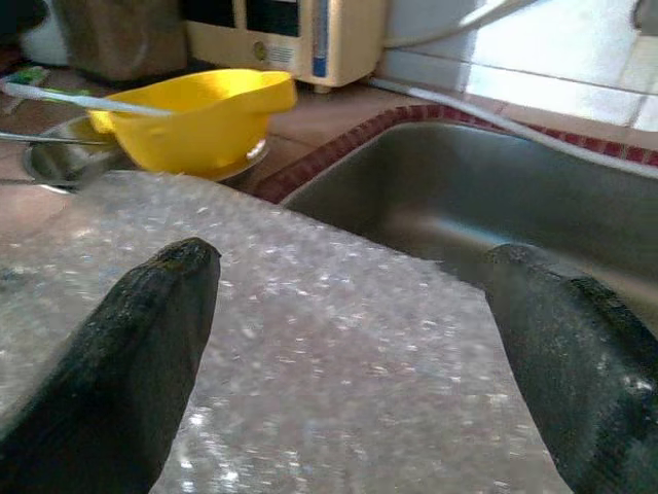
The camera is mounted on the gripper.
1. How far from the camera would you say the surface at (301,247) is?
~18.7 cm.
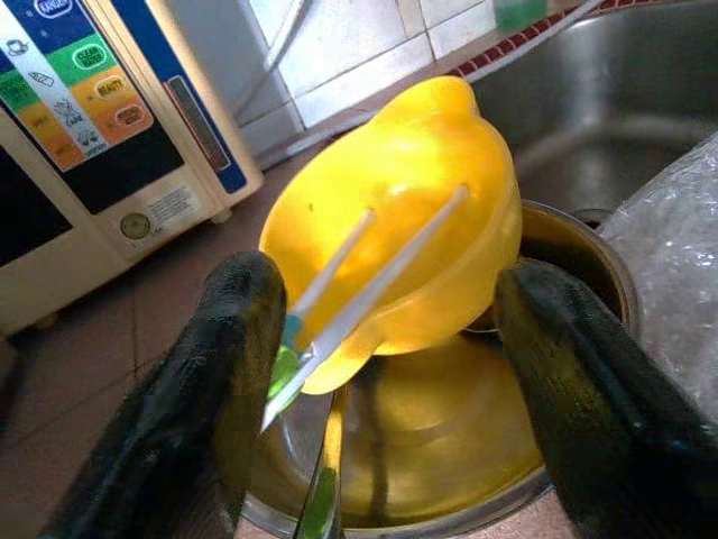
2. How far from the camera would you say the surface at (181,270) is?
~34.4 cm.
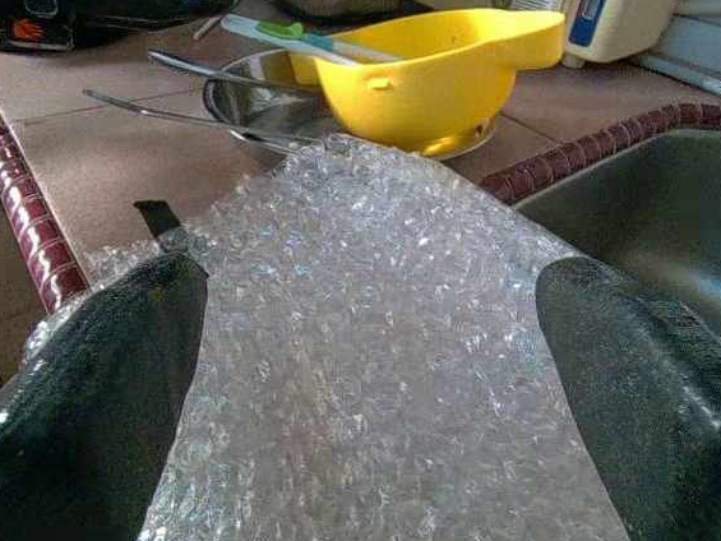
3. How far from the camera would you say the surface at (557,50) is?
~24.0 cm.
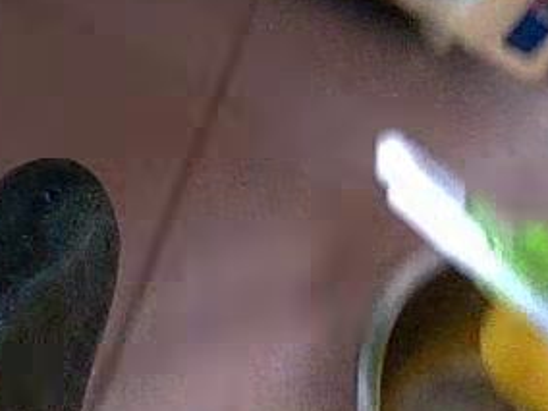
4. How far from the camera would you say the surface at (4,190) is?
~9.2 cm.
